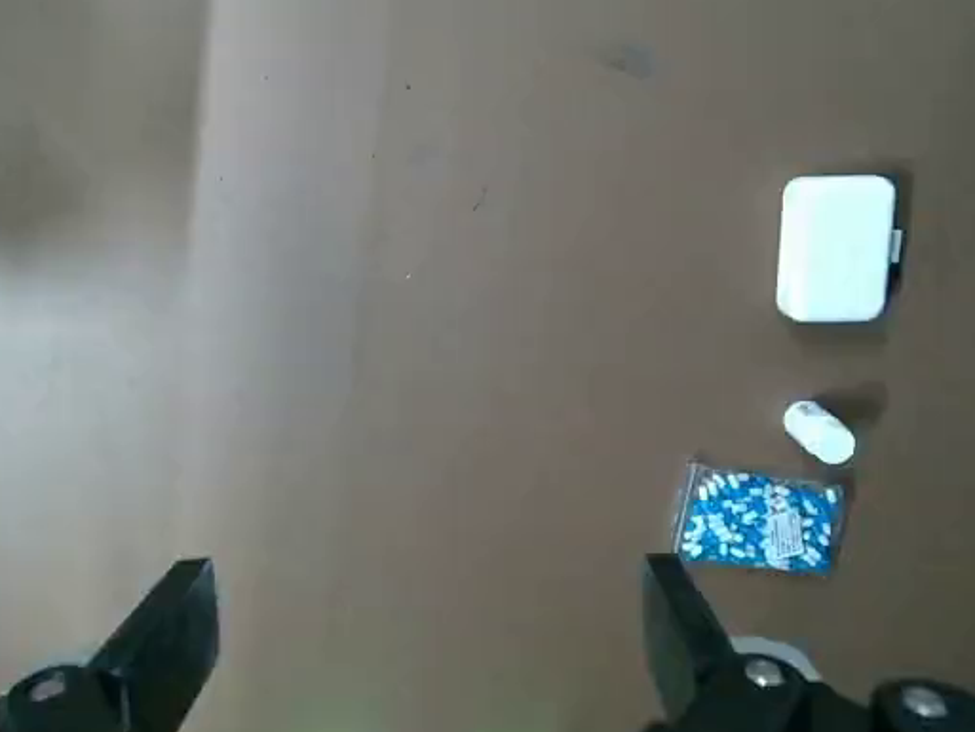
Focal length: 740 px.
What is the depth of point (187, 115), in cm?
53.9
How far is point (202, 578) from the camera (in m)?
0.134
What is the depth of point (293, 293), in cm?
57.0
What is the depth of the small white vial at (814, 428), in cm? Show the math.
True size ≈ 6.0 cm
Edges: (787, 409), (850, 455)
Size in pixels = √((850 - 787)² + (455 - 409)²) = 78 px
Distance = focal length × true size / size in pixels = 740 × 6.0 / 78 = 56.9 cm
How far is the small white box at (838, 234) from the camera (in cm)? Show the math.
True size ≈ 10.8 cm
Edges: (838, 175), (838, 322)
Size in pixels = 322 - 175 = 147 px
Distance = focal length × true size / size in pixels = 740 × 10.8 / 147 = 54.4 cm
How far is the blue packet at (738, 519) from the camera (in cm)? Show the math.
True size ≈ 13.5 cm
Edges: (682, 511), (838, 534)
Size in pixels = √((838 - 682)² + (534 - 511)²) = 158 px
Distance = focal length × true size / size in pixels = 740 × 13.5 / 158 = 63.2 cm
